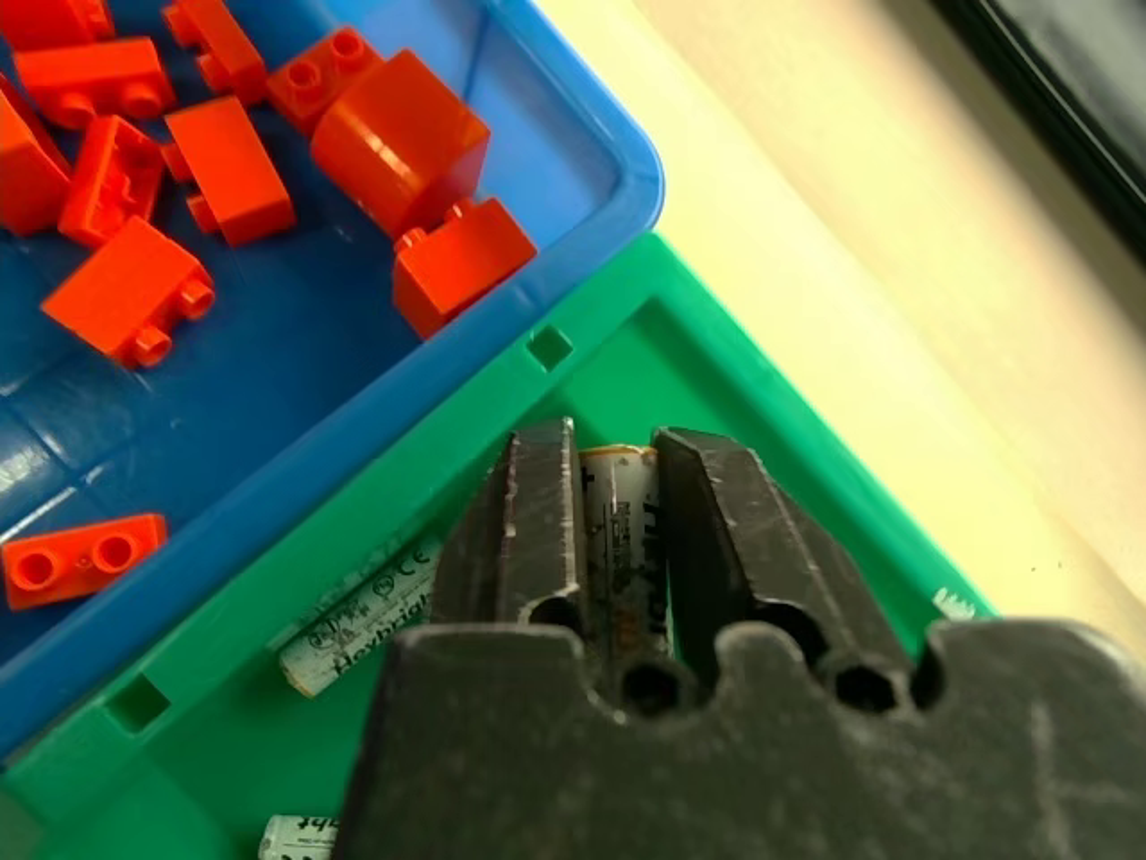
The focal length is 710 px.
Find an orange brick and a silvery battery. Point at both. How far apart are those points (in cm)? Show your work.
Orange brick: at (217, 151), depth ≈ 17.2 cm
Silvery battery: at (391, 599), depth ≈ 16.5 cm
Offset in the image plane ≈ 11.7 cm
Depth offset = 17.2 - 16.5 = 0.7 cm
Straight-line distance = sqrt(offset in the image plane^2 + depth offset^2) = sqrt(11.7^2 + 0.7^2) = 11.7 cm
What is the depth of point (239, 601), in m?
0.105
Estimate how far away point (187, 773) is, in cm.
15.8
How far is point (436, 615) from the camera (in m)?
0.069
